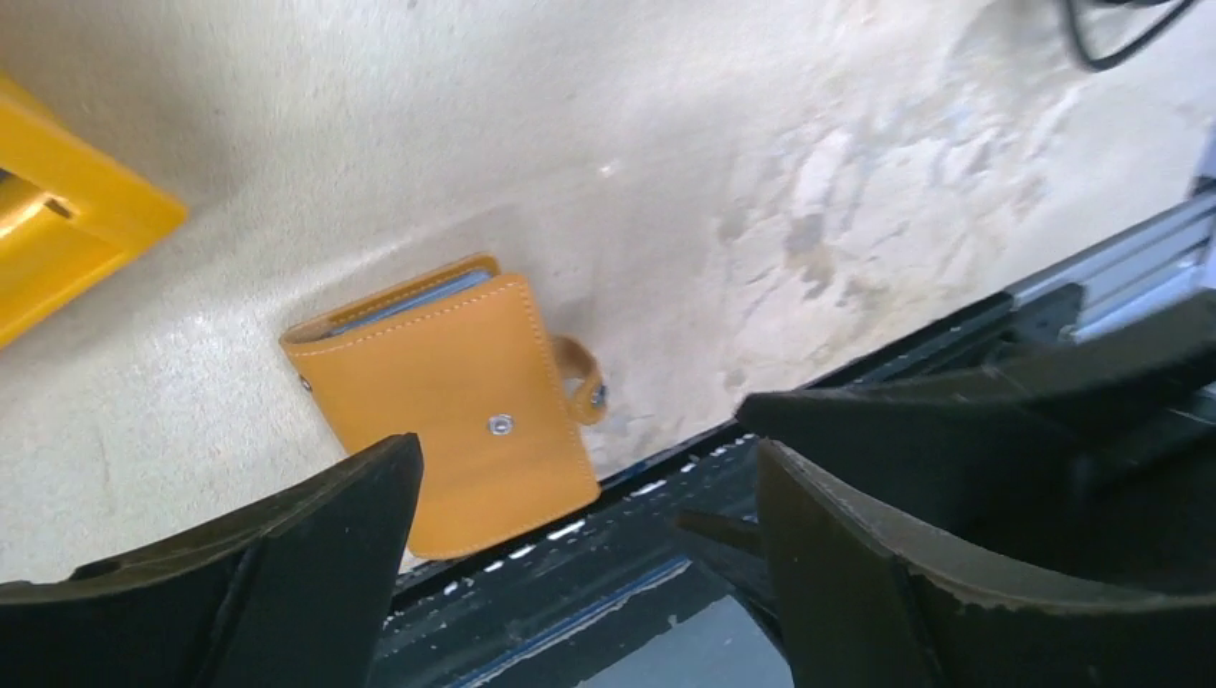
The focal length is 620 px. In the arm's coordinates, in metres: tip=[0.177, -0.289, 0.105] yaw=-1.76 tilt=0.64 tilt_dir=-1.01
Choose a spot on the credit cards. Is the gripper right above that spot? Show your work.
Credit cards: pixel (412, 303)
Spot straight below the gripper: (493, 349)
Gap right in the image ≈ -0.020 m
Gap up in the image ≈ 0.013 m
Image right, in the arm's axes = (cos(yaw), sin(yaw)) = (cos(-1.76), sin(-1.76)) = (-0.188, -0.982)
Image up, in the arm's axes = (-sin(yaw), cos(yaw)) = (0.982, -0.188)
Move = gap right × image right + gap up × image up = -0.020 × (-0.188, -0.982) + 0.013 × (0.982, -0.188) = (0.017, 0.017) m
Target = tip + move = (0.177, -0.289) + (0.017, 0.017) = (0.194, -0.272) m
Length of the move = √(0.017² + 0.017²) = 0.024 m
Lined up (within 0.02 m)? 0.024 ≥ 0.02, so no
